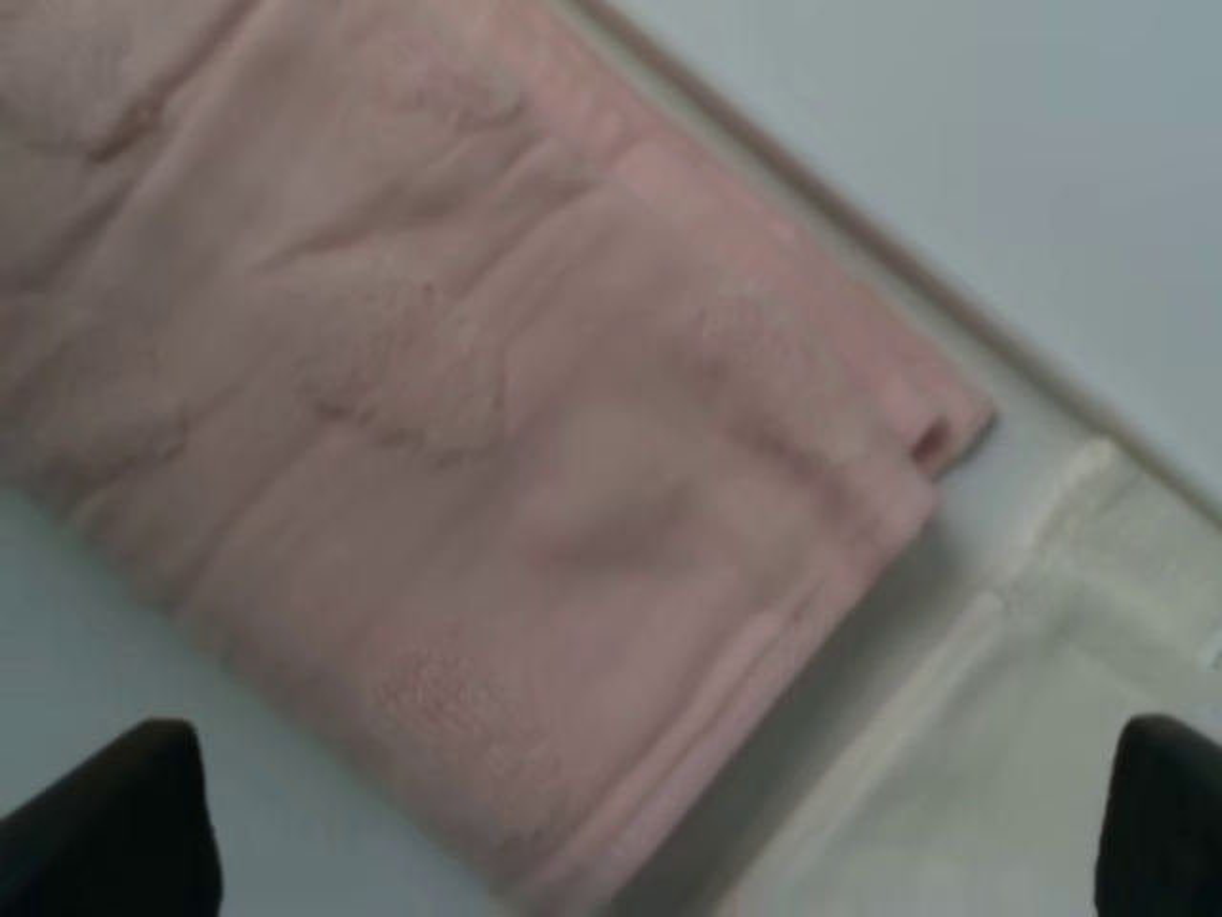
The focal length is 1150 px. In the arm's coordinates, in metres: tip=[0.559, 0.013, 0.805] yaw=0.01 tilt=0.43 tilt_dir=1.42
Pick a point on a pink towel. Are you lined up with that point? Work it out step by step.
Pink towel: pixel (516, 476)
Where the gripper would land: (599, 655)
Offset right in the image ≈ -0.015 m
Offset up in the image ≈ 0.031 m
Image right, in the arm's axes = (cos(yaw), sin(yaw)) = (cos(0.01), sin(0.01)) = (1.000, 0.010)
Image up, in the arm's axes = (-sin(yaw), cos(yaw)) = (-0.010, 1.000)
Move = offset right · image right + offset up · image up = -0.015 · (1.000, 0.010) + 0.031 · (-0.010, 1.000) = (-0.015, 0.031) m
Target = tip + move = (0.559, 0.013) + (-0.015, 0.031) = (0.544, 0.044) m
Length of the move = √((-0.015)² + 0.031²) = 0.034 m
Lined up (within 0.02 m)? 0.034 ≥ 0.02, so no
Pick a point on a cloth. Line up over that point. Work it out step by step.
Cloth: pixel (965, 803)
Where the gripper would land: (599, 655)
Offset right in the image ≈ 0.068 m
Offset up in the image ≈ -0.030 m
Image right, in the arm's axes = (cos(yaw), sin(yaw)) = (cos(0.01), sin(0.01)) = (1.000, 0.010)
Image up, in the arm's axes = (-sin(yaw), cos(yaw)) = (-0.010, 1.000)
Move = offset right · image right + offset up · image up = 0.068 · (1.000, 0.010) + (-0.030) · (-0.010, 1.000) = (0.068, -0.029) m
Target = tip + move = (0.559, 0.013) + (0.068, -0.029) = (0.627, -0.016) m
Length of the move = √(0.068² + (-0.029)²) = 0.074 m
Lined up already (within 0.02 m)? 0.074 ≥ 0.02, so no
